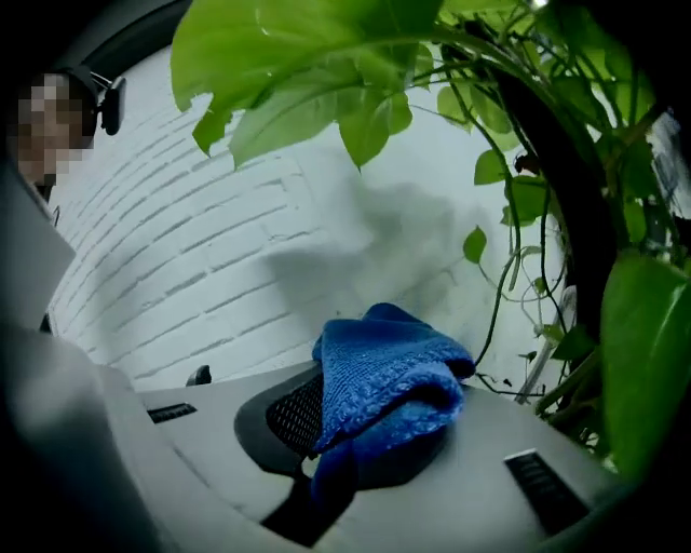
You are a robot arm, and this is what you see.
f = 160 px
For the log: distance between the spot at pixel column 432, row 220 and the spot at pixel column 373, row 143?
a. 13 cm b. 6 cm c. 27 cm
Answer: c.
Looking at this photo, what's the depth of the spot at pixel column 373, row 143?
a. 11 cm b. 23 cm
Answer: b.
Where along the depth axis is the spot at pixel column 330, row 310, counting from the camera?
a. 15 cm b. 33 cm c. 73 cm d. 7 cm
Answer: b.
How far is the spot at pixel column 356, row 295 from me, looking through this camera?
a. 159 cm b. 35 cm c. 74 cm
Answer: b.
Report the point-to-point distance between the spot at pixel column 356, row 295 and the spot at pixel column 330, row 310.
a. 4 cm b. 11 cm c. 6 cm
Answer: c.
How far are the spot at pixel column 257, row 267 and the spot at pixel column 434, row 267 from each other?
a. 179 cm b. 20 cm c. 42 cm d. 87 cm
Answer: c.
